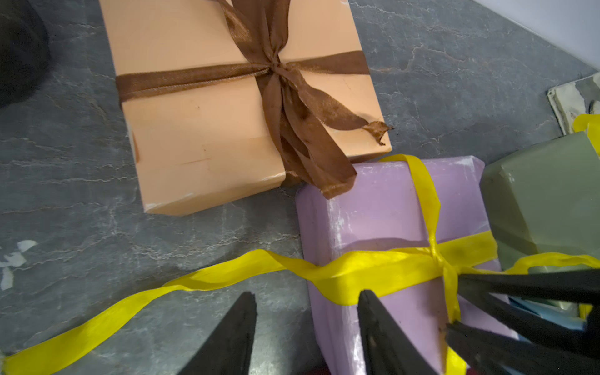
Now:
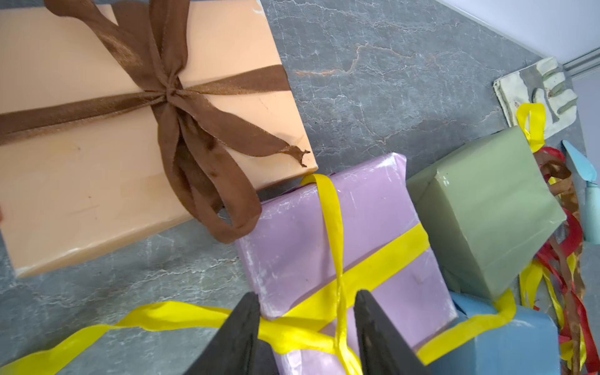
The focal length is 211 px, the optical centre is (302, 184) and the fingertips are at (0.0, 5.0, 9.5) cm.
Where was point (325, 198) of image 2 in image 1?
[417, 173]
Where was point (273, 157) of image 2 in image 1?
[354, 134]
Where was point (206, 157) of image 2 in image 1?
[299, 126]
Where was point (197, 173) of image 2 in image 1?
[293, 139]
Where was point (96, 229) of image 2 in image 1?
[208, 179]
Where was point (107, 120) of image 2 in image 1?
[220, 85]
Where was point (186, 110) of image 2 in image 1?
[290, 80]
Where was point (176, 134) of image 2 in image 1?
[280, 101]
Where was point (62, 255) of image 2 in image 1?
[181, 198]
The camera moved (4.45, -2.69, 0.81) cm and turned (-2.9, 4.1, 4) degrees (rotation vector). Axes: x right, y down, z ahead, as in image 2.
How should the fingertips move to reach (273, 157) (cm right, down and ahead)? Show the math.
In image 1: (354, 134)
Lens distortion: small
Corrected for the turn = (354, 134) rotated by (2.9, -4.1, -4) degrees = (335, 120)
Disparity in x = 335 - 273 = 62 px
Pixels from centre = 335 - 302 = 33 px
Depth = (focal length * move right - pixels from centre * move ahead) / disparity = (211 * 4.45 - 33 * 0.81) / 62 = (938.95 - 26.73) / 62 = 912.22 / 62 = 14.7 cm
Right of the camera ~ -2.0 cm
Down from the camera ~ -1.7 cm
From the fingertips = (right, down, depth) - fingertips = (-2.0, -1.7, 14.7) - (0.0, 5.0, 9.5) = (-2.0, -6.7, 5.2) cm
Would the fingertips close on that exact spot? no
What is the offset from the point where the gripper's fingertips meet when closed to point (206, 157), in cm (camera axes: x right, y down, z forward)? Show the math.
In image 1: (299, 126)
Lens distortion: small
Corrected for the turn = (299, 126) rotated by (2.9, -4.1, -4) degrees = (279, 115)
Disparity in x = 279 - 206 = 73 px
Pixels from centre = 279 - 302 = -23 px
Depth = (focal length * move right - pixels from centre * move ahead) / disparity = (211 * 4.45 - (-23) * 0.81) / 73 = (938.95 - (-18.63)) / 73 = 957.58 / 73 = 13.1 cm
Right of the camera = (x - centre x) * depth / focal length = (206 - 302) * 13.1 / 211 = -6.0 cm
Down from the camera = (y - centre y) * depth / focal length = (157 - 184) * 13.1 / 211 = -1.7 cm
From the fingertips = (right, down, depth) - fingertips = (-6.0, -1.7, 13.1) - (0.0, 5.0, 9.5) = (-6.0, -6.7, 3.6) cm
Would the fingertips close on that exact spot? no
